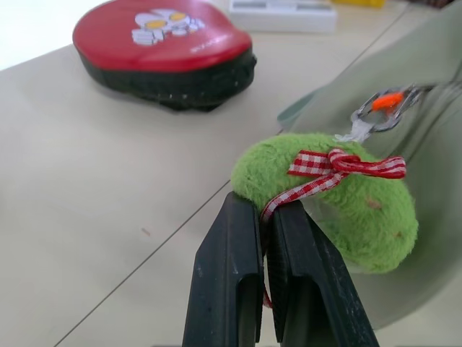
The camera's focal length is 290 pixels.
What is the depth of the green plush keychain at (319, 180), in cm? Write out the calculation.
True size ≈ 5.5 cm
Edges: (256, 145), (416, 234)
Size in the image = √((416 - 256)² + (234 - 145)²) = 183 px
Distance from the camera = focal length × true size / size in the image = 290 × 5.5 / 183 = 8.7 cm
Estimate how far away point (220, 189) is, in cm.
27.7
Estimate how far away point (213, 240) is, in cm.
6.7
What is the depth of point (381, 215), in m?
0.084
